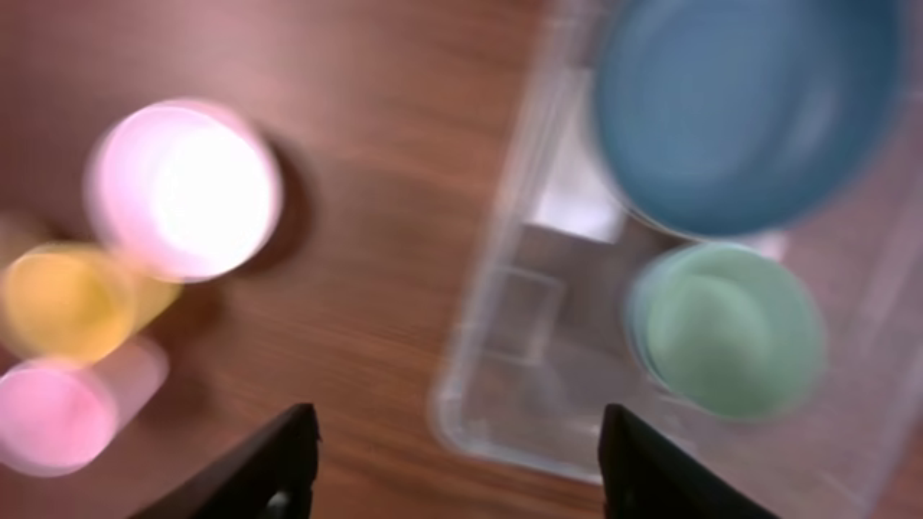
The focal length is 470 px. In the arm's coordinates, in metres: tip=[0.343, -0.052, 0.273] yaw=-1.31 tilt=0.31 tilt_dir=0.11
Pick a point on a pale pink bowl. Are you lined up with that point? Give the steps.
Pale pink bowl: at (183, 185)
Where the gripper would land: (444, 249)
Gap right in the picture: about -0.201 m
Gap up in the picture: about 0.050 m
Picture right, in the arm's axes = (cos(yaw), sin(yaw)) = (cos(-1.31), sin(-1.31)) = (0.258, -0.966)
Picture up, in the arm's axes = (-sin(yaw), cos(yaw)) = (0.966, 0.258)
Move = gap right * picture right + gap up * picture up = -0.201 * (0.258, -0.966) + 0.050 * (0.966, 0.258) = (-0.004, 0.207) m
Goal = tip + move = (0.343, -0.052) + (-0.004, 0.207) = (0.339, 0.155) m
Distance to move = sqrt((-0.004)^2 + 0.207^2) = 0.207 m
Lined up (within 0.02 m)? 0.207 >= 0.02, so no
